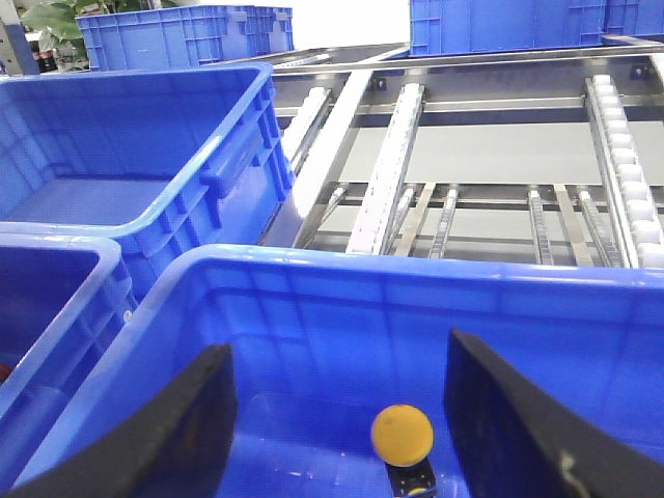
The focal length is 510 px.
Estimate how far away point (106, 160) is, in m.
0.781
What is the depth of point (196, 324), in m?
0.362
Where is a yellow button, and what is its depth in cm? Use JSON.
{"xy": [402, 431], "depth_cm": 32.4}
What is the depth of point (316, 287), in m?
0.341
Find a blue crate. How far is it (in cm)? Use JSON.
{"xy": [337, 336], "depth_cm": 37.1}
